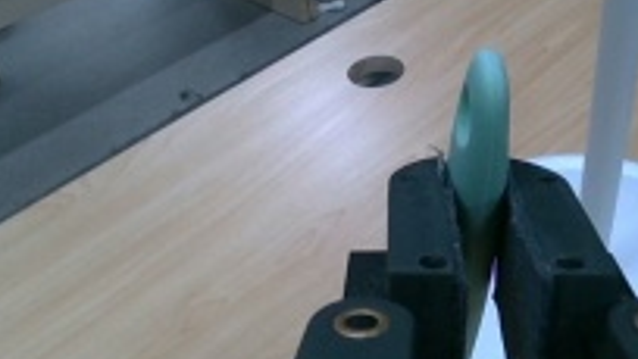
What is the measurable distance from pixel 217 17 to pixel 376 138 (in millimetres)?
1551

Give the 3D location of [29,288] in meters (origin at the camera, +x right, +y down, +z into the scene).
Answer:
(-0.183, 0.070, 0.460)

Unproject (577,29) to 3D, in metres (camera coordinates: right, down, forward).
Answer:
(0.229, -0.134, 0.579)

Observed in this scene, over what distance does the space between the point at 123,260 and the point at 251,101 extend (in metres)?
0.179

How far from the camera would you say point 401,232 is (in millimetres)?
85

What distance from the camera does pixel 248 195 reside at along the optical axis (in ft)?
1.606

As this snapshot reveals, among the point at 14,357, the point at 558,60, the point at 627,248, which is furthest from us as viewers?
the point at 558,60

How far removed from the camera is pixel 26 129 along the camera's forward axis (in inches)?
66.36

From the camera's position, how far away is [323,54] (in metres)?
0.615

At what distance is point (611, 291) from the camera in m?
0.072

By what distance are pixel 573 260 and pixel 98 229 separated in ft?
1.486

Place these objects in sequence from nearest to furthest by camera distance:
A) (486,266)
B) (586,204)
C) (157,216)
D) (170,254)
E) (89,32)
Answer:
(486,266) < (586,204) < (170,254) < (157,216) < (89,32)

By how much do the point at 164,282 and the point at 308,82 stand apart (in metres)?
0.223

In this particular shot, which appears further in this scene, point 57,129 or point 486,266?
point 57,129

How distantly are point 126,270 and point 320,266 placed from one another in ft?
0.419

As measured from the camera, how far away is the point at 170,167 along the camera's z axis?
52.9cm

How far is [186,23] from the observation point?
1.962m

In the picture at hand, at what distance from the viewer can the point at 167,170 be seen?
20.76 inches

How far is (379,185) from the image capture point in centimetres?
47.3

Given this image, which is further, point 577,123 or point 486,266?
point 577,123

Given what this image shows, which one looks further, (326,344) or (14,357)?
(14,357)

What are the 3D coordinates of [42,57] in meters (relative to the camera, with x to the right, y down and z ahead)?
(-0.740, -0.331, 1.942)

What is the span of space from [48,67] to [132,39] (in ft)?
0.746
